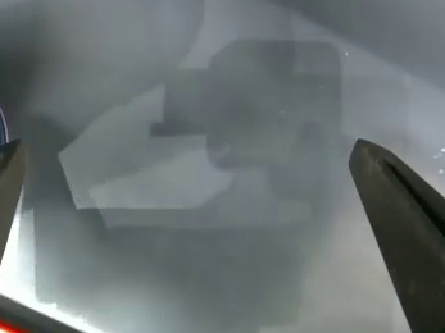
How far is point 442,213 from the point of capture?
9.8 centimetres

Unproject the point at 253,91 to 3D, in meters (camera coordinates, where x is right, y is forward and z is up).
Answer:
(0.011, 0.162, 0.028)

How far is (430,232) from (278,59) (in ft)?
0.309

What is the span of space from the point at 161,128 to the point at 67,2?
0.059 metres

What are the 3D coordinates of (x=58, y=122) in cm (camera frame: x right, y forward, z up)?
(-5.7, 14.0, 1.5)

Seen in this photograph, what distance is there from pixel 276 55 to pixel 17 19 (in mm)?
98

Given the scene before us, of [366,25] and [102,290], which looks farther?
[366,25]

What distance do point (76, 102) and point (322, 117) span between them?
3.64 inches

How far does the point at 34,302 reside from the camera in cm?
13.1

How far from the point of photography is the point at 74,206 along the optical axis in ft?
0.450

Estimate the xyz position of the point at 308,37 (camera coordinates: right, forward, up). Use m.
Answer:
(0.033, 0.173, 0.050)

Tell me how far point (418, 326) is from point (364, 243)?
2.69 inches

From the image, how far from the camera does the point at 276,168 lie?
0.525ft

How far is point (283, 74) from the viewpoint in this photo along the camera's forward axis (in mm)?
167

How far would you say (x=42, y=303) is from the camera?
0.132m

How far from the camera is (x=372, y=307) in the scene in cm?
16.2

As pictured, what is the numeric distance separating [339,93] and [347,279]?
0.070m

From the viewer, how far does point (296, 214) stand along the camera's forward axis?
159 mm

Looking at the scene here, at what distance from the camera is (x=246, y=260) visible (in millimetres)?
151

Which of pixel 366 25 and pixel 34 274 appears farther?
pixel 366 25
